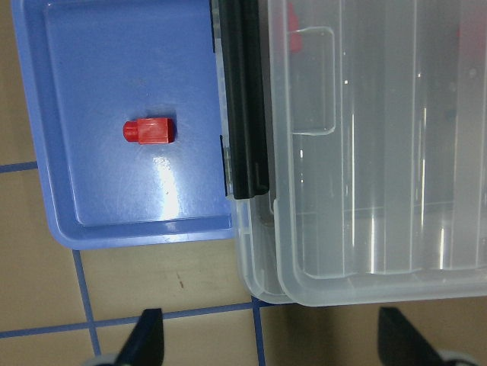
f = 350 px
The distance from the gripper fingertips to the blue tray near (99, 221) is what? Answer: About 0.379 m.
